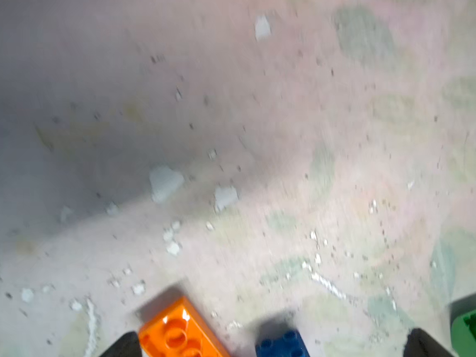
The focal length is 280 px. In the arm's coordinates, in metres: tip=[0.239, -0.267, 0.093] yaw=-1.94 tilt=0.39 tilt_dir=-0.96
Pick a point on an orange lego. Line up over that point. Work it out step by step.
Orange lego: at (180, 343)
Where the gripper would land: (239, 247)
Error right in the image ≈ -0.036 m
Error up in the image ≈ -0.049 m
Image right, in the arm's axes = (cos(yaw), sin(yaw)) = (cos(-1.94), sin(-1.94)) = (-0.361, -0.933)
Image up, in the arm's axes = (-sin(yaw), cos(yaw)) = (0.933, -0.361)
Move = error right * image right + error up * image up = -0.036 * (-0.361, -0.933) + (-0.049) * (0.933, -0.361) = (-0.033, 0.051) m
Goal = tip + move = (0.239, -0.267) + (-0.033, 0.051) = (0.206, -0.216) m
Length of the move = sqrt((-0.033)^2 + 0.051^2) = 0.061 m
Lined up before moving (within 0.02 m)? 0.061 >= 0.02, so no
